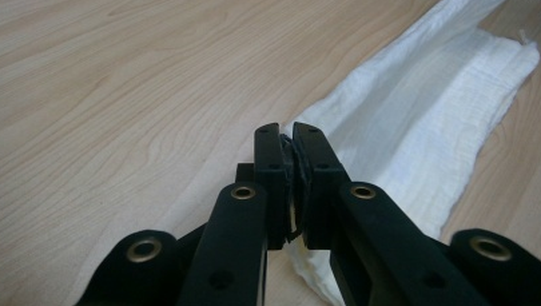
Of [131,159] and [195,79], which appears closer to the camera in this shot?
[131,159]

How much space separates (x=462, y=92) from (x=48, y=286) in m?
0.311

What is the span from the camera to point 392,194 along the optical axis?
186 mm

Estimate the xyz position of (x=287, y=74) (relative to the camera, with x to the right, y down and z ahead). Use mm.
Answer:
(14, -64, 235)

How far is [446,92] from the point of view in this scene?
239mm

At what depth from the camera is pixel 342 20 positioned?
27.8 cm

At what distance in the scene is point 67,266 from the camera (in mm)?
149

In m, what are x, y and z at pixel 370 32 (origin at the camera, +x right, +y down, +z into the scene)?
(0.094, -0.113, 0.273)

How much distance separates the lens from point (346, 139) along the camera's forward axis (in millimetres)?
198

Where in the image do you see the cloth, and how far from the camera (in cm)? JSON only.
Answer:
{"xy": [424, 118], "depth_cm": 22.2}

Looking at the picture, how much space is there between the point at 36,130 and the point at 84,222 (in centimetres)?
7.7

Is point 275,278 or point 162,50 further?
point 162,50

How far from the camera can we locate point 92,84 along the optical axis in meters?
0.210

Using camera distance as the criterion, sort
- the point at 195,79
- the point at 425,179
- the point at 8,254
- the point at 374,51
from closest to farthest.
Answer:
the point at 8,254
the point at 425,179
the point at 195,79
the point at 374,51

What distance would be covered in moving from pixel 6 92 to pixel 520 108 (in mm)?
395

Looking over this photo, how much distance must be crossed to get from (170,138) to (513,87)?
0.925ft

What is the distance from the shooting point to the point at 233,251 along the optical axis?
0.187 feet

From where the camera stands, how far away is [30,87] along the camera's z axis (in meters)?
0.203
